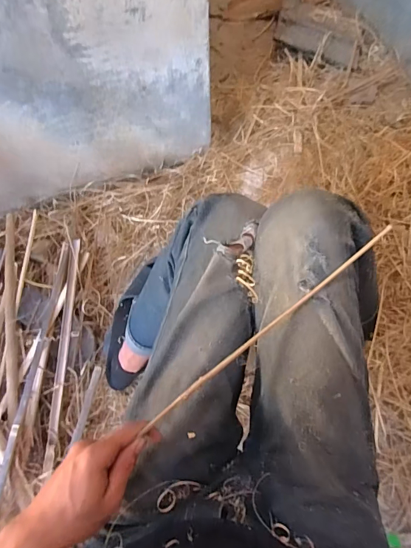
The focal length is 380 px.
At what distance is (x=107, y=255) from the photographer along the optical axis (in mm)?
968

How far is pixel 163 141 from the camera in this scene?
0.99 m

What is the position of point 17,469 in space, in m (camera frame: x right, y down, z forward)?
(-0.372, 0.387, 0.746)

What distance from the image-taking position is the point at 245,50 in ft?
4.20

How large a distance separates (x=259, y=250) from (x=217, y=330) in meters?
0.11

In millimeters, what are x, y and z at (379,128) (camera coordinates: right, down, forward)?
(504, -421, 1092)

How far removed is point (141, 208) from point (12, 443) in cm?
61.2

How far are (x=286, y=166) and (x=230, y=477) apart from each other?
0.86 m

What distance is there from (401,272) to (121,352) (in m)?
0.67

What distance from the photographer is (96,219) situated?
1.00 meters

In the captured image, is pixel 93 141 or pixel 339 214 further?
pixel 93 141

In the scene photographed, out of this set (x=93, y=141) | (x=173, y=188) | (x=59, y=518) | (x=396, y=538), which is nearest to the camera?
(x=59, y=518)

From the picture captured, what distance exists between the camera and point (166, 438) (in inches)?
17.07

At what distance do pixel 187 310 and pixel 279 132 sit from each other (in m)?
0.83

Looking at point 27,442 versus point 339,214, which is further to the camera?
point 27,442

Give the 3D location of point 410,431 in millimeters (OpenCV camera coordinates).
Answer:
(423, 326, 779)

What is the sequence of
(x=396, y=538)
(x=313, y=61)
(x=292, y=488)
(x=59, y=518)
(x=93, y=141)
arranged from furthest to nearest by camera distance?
(x=313, y=61)
(x=93, y=141)
(x=396, y=538)
(x=292, y=488)
(x=59, y=518)

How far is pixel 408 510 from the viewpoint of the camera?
0.75 metres

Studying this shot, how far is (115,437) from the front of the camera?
0.39 metres

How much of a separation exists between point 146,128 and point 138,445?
2.518ft

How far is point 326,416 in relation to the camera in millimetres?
395

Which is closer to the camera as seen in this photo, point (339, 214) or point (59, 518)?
point (59, 518)

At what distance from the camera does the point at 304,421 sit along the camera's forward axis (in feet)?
1.30
